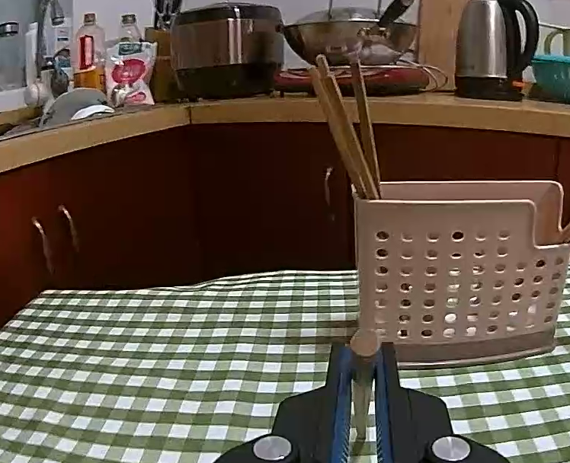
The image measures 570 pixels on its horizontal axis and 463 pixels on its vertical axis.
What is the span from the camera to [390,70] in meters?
0.926

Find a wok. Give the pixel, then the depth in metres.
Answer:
(357, 36), 0.930 metres

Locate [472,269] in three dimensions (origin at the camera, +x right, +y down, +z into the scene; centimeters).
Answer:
(14.3, 3.0, 34.2)

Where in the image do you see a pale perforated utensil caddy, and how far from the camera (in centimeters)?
(463, 276), 34.4 centimeters

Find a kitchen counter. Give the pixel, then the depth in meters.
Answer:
(440,112), 0.722 meters

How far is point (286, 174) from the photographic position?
0.908 metres

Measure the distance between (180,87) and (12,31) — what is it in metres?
0.588

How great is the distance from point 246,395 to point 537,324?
0.254 m

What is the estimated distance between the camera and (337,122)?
31.7 cm

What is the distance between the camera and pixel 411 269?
0.350 metres

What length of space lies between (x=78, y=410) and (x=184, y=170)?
69.6cm

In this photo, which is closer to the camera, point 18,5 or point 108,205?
point 108,205

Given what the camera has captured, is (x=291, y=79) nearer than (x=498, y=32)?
No

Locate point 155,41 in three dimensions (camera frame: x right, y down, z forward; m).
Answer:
(-0.380, -0.527, 1.215)

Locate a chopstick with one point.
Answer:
(362, 398)

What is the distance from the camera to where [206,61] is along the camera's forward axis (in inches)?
41.06

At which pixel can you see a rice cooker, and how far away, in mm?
(227, 47), 1040 mm

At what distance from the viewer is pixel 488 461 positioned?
6.8cm

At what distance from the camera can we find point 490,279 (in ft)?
1.126

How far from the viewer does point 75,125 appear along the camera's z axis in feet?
2.438

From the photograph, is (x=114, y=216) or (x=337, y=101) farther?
(x=114, y=216)

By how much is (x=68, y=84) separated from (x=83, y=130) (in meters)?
0.527

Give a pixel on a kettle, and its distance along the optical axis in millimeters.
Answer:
[494, 43], 829 millimeters
